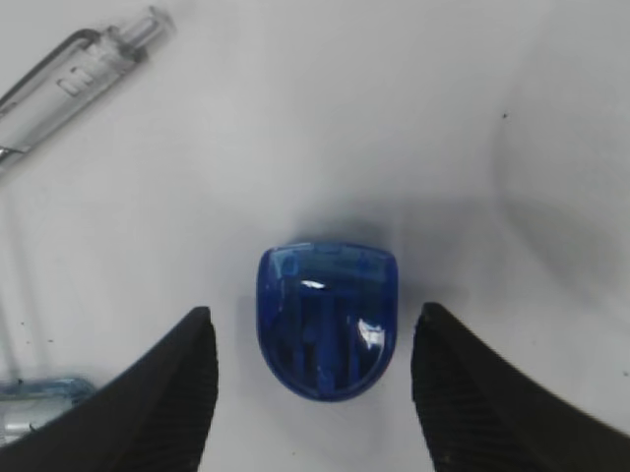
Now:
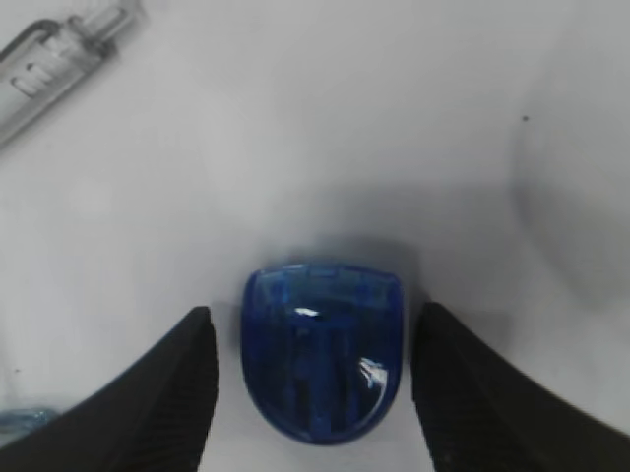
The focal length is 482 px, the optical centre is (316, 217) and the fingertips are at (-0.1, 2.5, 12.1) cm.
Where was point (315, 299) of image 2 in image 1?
[321, 272]
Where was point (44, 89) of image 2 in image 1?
[84, 90]
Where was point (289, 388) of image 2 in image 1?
[299, 351]
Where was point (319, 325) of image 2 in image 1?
[325, 296]
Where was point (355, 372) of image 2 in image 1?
[357, 336]
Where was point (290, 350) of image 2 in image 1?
[299, 317]
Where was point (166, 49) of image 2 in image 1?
[192, 56]
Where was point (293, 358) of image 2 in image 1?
[302, 324]
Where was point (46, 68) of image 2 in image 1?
[88, 71]
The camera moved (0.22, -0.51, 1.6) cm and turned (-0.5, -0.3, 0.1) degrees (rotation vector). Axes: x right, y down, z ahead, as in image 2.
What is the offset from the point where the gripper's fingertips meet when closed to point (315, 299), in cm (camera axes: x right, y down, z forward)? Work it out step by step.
In image 1: (321, 272)
Lens distortion: small
Without the rotation = (321, 272) rotated by (0.5, 0.3, -0.1) degrees = (324, 268)
Shift in y = 268 − 299 = -31 px
Pixels from centre = 268 − 217 = 51 px
Depth = (focal length × move down − pixels from centre × move ahead) ÷ shift = (482 × (-0.51) − 51 × 1.6) ÷ (-31) = (-245.82 − 81.6) ÷ (-31) = -327.42 ÷ (-31) = 10.6 cm
Right of the camera = (x − centre x) × depth ÷ focal length = (315 − 316) × 10.6 ÷ 482 = 0.0 cm
Down from the camera = (y − centre y) × depth ÷ focal length = (299 − 217) × 10.6 ÷ 482 = 1.8 cm
From the fingertips = (right, down, depth) − fingertips = (0.0, 1.8, 10.6) − (-0.1, 2.5, 12.1) = (0.1, -0.7, -1.5) cm
Between the fingers? maybe
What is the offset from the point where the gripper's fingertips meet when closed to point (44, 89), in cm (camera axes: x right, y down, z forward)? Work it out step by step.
In image 1: (84, 90)
Lens distortion: small
Without the rotation = (84, 90) rotated by (0.5, 0.3, -0.1) degrees = (86, 86)
Shift in x = 86 − 44 = 42 px
Pixels from centre = 86 − 316 = -230 px
Depth = (focal length × move right − pixels from centre × move ahead) ÷ shift = (482 × 0.22 − (-230) × 1.6) ÷ 42 = (106.04 − (-368)) ÷ 42 = 474.04 ÷ 42 = 11.3 cm
Right of the camera = (x − centre x) × depth ÷ focal length = (44 − 316) × 11.3 ÷ 482 = -6.4 cm
Down from the camera = (y − centre y) × depth ÷ focal length = (89 − 217) × 11.3 ÷ 482 = -3.0 cm
From the fingertips = (right, down, depth) − fingertips = (-6.4, -3.0, 11.3) − (-0.1, 2.5, 12.1) = (-6.3, -5.5, -0.8) cm
Between the fingers? no
